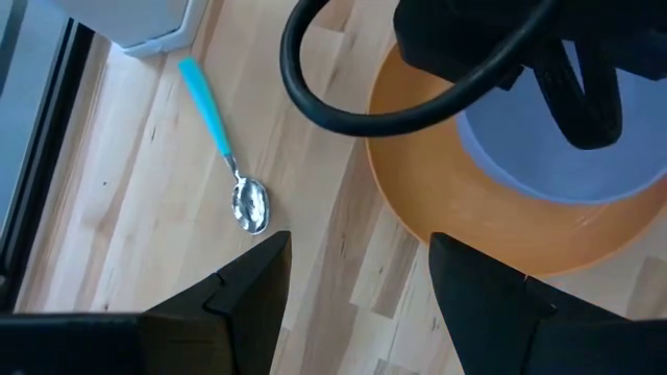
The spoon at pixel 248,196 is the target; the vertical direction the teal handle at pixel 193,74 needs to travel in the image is down.
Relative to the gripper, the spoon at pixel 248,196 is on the left.
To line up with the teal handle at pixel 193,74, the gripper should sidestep left.
